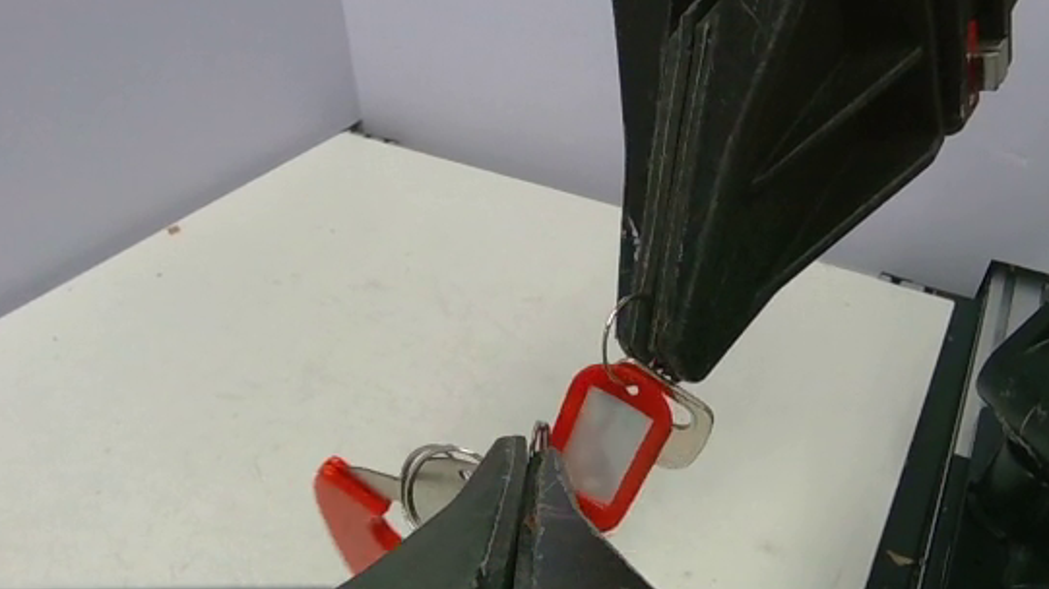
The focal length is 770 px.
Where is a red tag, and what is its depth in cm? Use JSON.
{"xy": [615, 423], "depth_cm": 15.6}
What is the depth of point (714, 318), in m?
0.145
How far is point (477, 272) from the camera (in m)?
0.701
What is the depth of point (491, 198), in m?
0.808
